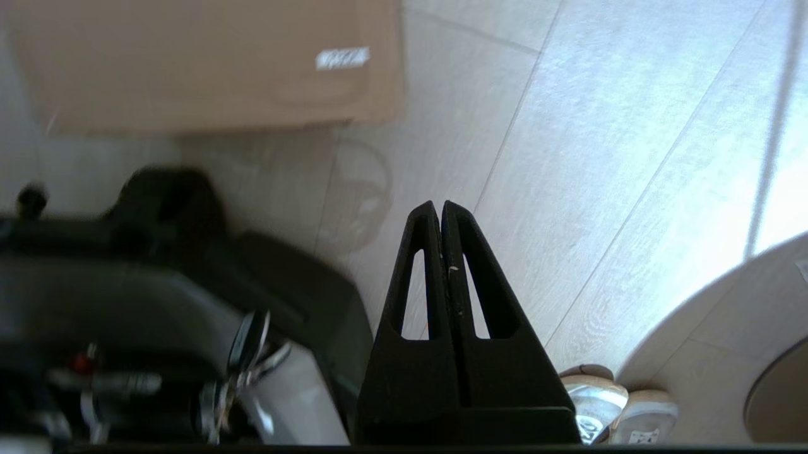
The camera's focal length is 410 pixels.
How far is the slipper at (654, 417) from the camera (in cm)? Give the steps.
Real size ≈ 10.2 cm
Endpoints: (618, 417), (677, 417)
Size in the image = 677 - 618 = 59 px
Depth = focal length * real size / size in the image = 410 * 10.2 / 59 = 70.9 cm
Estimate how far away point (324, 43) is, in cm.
33.7
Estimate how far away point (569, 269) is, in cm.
58.5
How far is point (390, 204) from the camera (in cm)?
56.3
